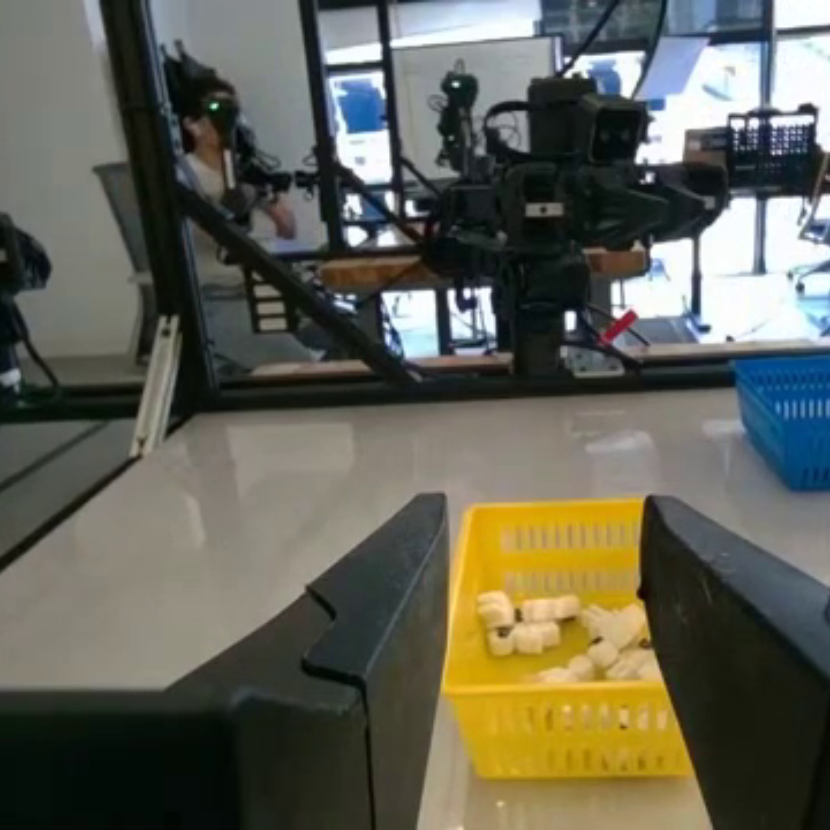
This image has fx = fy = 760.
> How far away is the yellow basket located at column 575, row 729 from the hand's fingertips? Tell me briefly.
My estimate: 21.9 cm.
